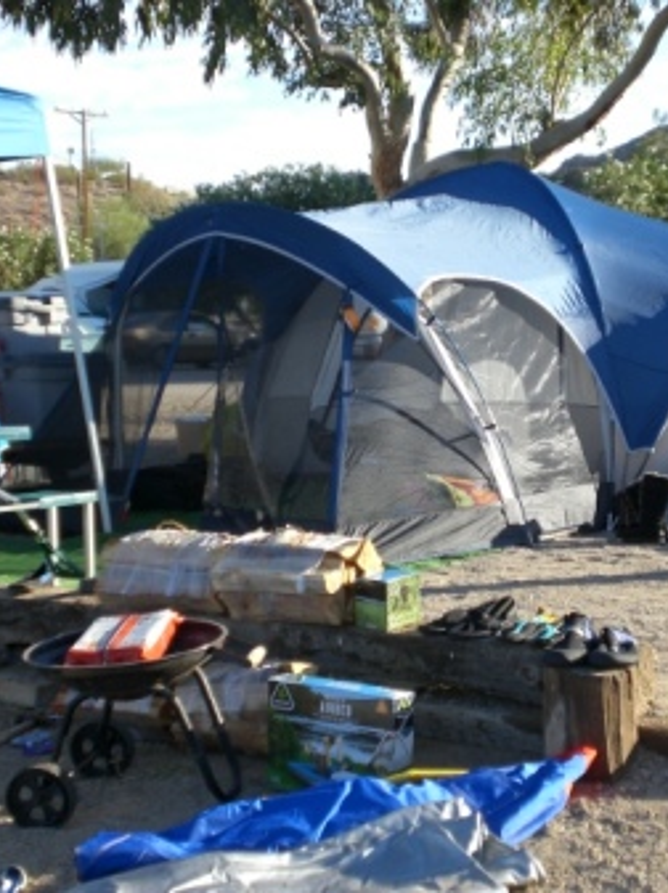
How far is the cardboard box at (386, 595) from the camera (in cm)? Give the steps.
Endpoints: (351, 599), (421, 599)
Real size ≈ 25.0 cm
Apparent size = 421 - 351 = 70 px
Focal length ≈ 1600 px
Depth = focal length × real size / apparent size = 1600 × 25.0 / 70 = 571.4 cm
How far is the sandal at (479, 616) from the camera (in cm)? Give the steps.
Endpoints: (450, 633), (515, 605)
Real size ≈ 25.1 cm
Apparent size = √((515 - 450)² + (633 - 605)²) = 71 px
Depth = focal length × real size / apparent size = 1600 × 25.1 / 71 = 565.6 cm
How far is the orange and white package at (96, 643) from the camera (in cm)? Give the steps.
Endpoints: (65, 664), (128, 615)
Real size ≈ 25.4 cm
Apparent size = √((128 - 65)² + (664 - 615)²) = 80 px
Depth = focal length × real size / apparent size = 1600 × 25.4 / 80 = 508.0 cm
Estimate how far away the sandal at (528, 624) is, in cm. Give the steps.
Endpoints: (503, 631), (559, 631)
Real size ≈ 19.4 cm
Apparent size = 559 - 503 = 56 px
Depth = focal length × real size / apparent size = 1600 × 19.4 / 56 = 554.3 cm
